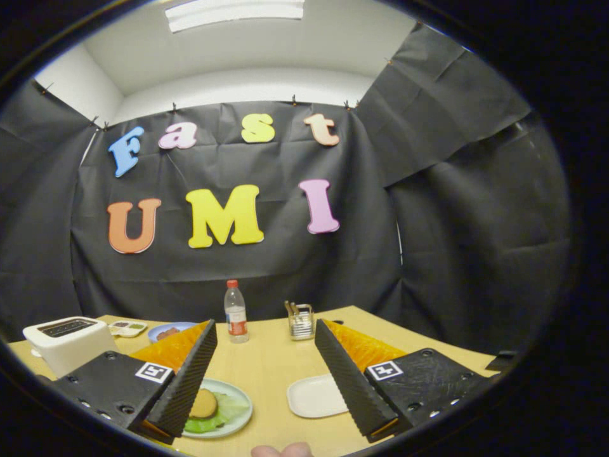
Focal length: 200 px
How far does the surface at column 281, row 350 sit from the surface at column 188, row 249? 25.6 in
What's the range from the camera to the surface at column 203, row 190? 35.0 in
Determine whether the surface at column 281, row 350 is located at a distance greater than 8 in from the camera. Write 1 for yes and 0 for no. 1
